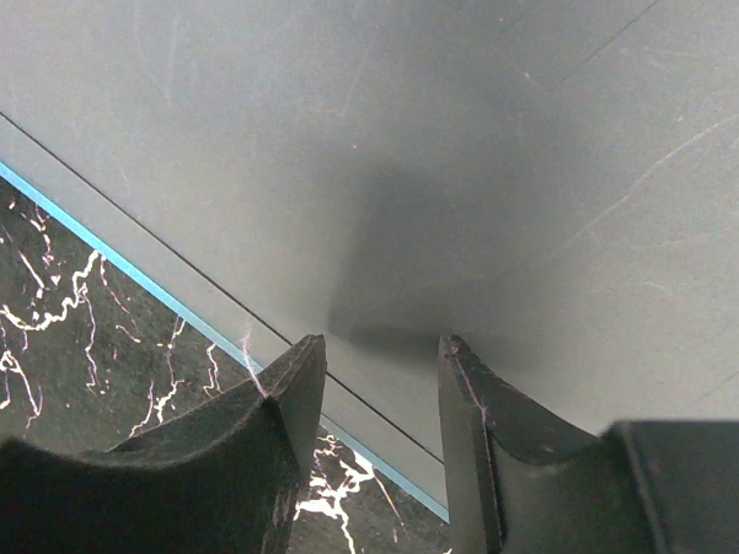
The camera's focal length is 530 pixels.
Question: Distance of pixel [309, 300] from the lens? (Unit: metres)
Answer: Looks like 0.160 metres.

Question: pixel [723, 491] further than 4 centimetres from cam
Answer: no

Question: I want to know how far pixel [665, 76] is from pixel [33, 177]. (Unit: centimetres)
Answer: Close to 18.0 centimetres.

